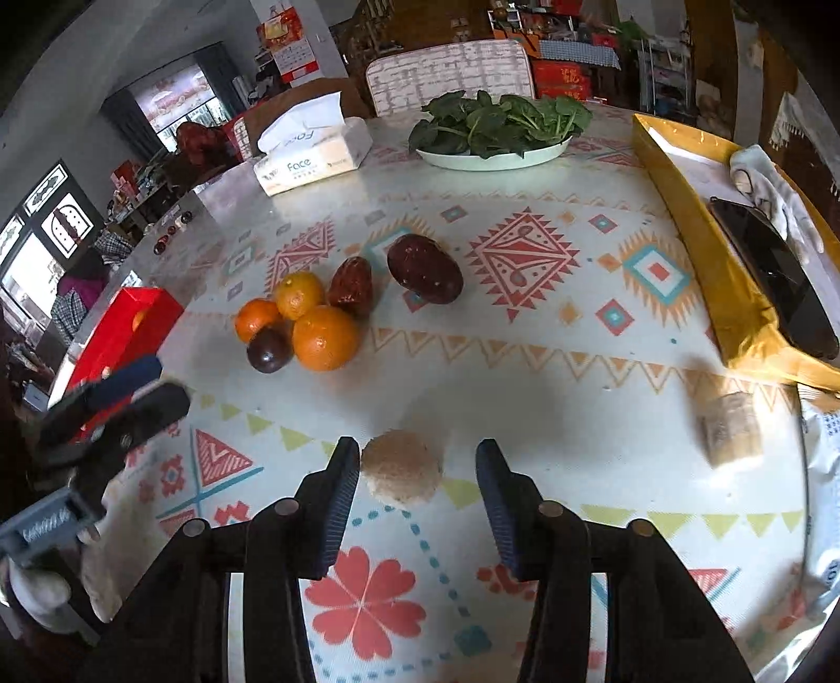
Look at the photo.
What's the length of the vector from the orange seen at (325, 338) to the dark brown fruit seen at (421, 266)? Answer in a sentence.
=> It comes to 0.061 meters.
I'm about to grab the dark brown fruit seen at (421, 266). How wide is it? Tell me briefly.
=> Around 0.028 meters, I'd say.
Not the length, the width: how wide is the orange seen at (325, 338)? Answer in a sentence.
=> It's about 0.035 meters across.
